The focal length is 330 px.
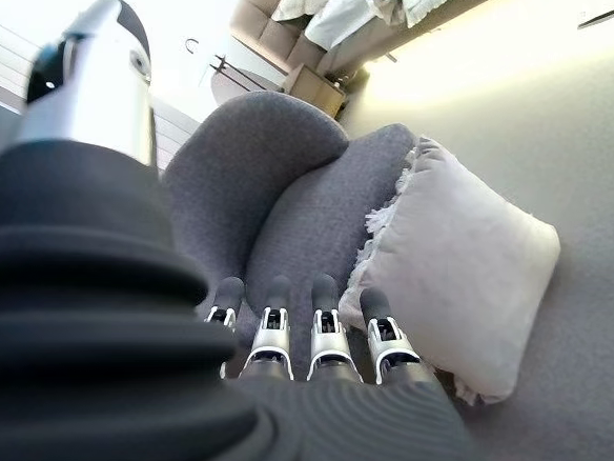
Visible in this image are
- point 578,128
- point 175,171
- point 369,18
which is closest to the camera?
point 578,128

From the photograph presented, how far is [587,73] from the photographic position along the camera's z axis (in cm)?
87.1

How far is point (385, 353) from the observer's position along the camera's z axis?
0.386 feet

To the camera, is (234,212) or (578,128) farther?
(234,212)

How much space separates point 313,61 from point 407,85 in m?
0.932

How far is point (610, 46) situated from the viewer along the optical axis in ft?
2.780

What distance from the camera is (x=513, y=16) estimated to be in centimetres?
112.3

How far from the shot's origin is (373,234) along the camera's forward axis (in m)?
0.682

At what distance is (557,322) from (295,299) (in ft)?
1.683

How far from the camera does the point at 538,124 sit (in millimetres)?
918

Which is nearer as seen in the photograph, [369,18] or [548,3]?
[548,3]

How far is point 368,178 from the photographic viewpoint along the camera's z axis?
74.9cm

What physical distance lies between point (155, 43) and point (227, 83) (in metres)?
0.463

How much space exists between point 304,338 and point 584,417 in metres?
0.479

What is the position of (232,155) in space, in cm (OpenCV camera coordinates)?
(-25.9, -26.1, 110.7)

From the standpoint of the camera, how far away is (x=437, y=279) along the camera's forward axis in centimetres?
60.0

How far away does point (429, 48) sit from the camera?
1462 mm

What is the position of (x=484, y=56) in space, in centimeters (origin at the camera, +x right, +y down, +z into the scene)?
(64.1, -63.6, 122.8)

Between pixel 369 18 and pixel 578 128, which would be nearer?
pixel 578 128

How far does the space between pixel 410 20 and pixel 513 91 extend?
52.7cm

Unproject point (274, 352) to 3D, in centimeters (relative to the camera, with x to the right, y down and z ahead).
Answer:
(-1.2, 4.4, 12.2)

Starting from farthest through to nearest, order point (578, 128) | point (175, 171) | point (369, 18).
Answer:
1. point (369, 18)
2. point (175, 171)
3. point (578, 128)

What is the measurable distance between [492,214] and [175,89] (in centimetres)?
197.0
